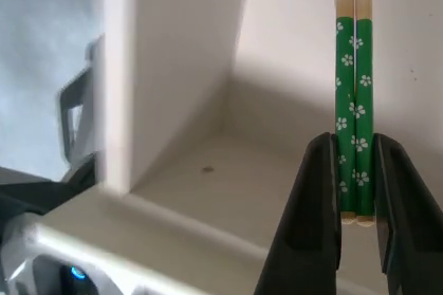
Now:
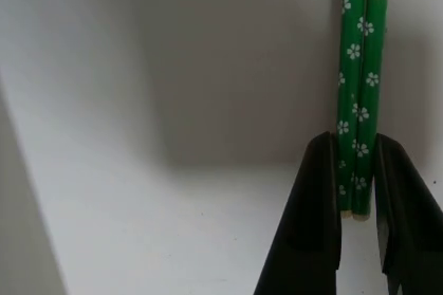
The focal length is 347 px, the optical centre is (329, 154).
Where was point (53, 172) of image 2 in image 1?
out of view
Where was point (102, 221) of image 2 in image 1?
out of view
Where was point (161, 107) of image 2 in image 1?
out of view
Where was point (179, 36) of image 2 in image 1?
out of view
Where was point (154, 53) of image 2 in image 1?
out of view
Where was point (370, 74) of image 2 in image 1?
moved
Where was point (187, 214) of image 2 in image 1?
out of view
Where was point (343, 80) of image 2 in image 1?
moved
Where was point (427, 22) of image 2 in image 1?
out of view
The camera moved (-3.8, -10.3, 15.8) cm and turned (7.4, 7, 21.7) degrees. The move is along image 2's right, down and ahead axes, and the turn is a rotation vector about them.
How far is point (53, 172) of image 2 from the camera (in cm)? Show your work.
In image 1: out of view, so can't triangulate
Depth ≈ 13.3 cm
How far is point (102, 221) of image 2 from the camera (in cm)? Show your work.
In image 1: out of view, so can't triangulate
Depth ≈ 14.1 cm
